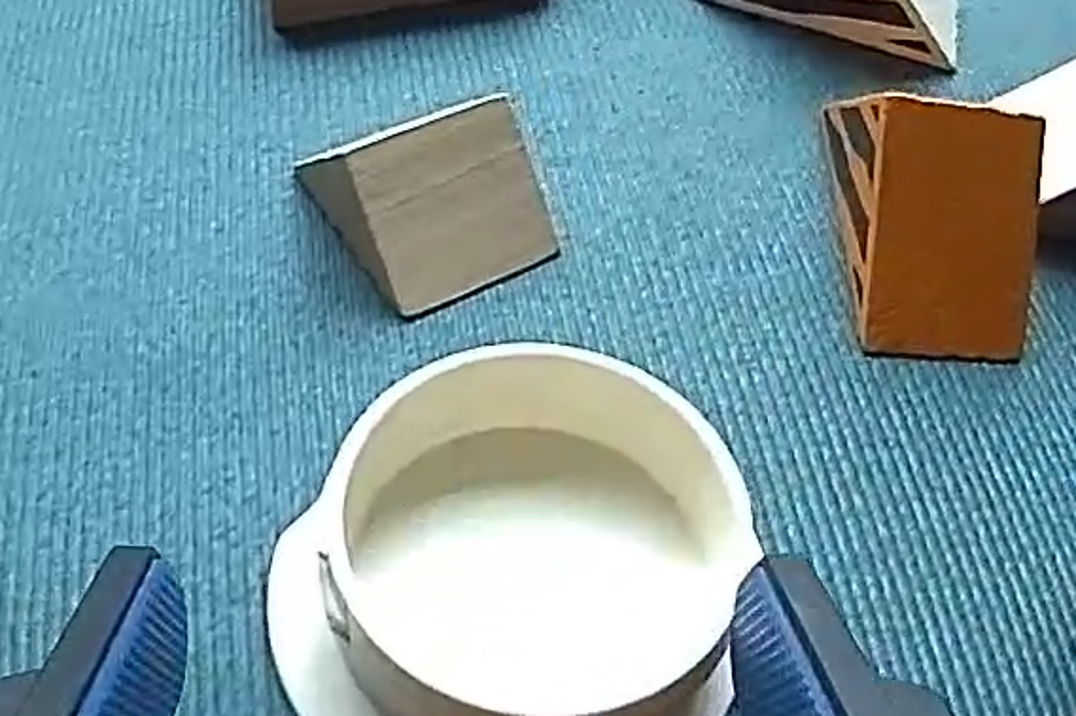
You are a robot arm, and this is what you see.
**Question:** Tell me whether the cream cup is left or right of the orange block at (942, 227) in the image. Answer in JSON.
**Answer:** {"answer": "left"}

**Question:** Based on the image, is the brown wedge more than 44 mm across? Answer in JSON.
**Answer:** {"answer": false}

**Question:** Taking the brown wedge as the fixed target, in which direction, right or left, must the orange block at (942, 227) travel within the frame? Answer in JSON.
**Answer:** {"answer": "left"}

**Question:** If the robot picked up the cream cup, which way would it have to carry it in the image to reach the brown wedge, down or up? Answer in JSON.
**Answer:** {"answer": "up"}

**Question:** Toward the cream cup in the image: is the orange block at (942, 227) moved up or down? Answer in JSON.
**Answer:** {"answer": "down"}

